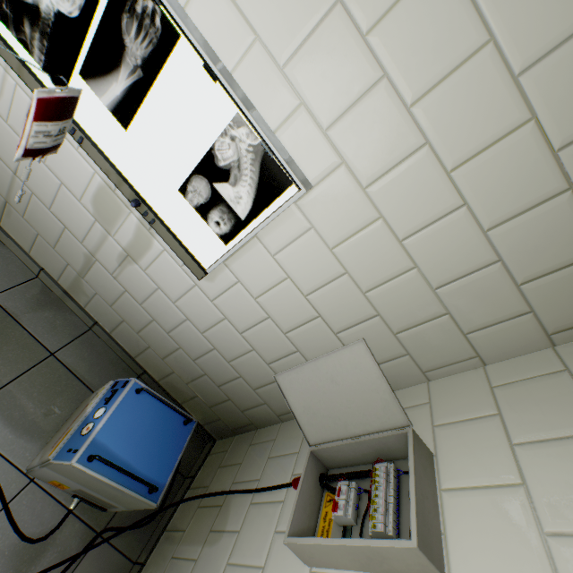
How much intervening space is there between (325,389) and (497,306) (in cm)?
76

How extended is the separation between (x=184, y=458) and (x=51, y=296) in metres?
1.54

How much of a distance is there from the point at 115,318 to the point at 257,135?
5.40 feet

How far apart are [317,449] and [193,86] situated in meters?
1.54

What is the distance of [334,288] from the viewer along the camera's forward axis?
132 centimetres

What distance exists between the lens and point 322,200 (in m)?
1.15

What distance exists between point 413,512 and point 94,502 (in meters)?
1.70

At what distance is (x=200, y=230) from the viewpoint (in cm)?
129

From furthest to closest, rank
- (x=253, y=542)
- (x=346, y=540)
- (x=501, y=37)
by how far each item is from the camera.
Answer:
(x=253, y=542) → (x=346, y=540) → (x=501, y=37)

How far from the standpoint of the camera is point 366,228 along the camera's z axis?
3.76 feet

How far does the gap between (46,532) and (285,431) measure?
1.36m

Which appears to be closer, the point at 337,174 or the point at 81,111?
the point at 337,174

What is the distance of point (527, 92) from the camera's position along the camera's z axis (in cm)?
82

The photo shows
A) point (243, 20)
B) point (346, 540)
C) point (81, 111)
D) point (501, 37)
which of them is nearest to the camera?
point (501, 37)

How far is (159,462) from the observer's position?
4.70 ft

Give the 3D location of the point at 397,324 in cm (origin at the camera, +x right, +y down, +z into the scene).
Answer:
(50, 17, 130)

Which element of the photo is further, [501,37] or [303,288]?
[303,288]

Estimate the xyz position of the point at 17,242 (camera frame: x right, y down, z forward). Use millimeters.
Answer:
(-1828, -301, 1946)

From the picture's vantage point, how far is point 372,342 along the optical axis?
4.57ft

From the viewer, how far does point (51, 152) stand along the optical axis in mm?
868

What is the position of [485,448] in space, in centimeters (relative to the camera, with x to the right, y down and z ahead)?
(69, 56, 99)

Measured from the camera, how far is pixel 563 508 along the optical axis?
0.75 metres

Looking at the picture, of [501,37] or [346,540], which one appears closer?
[501,37]
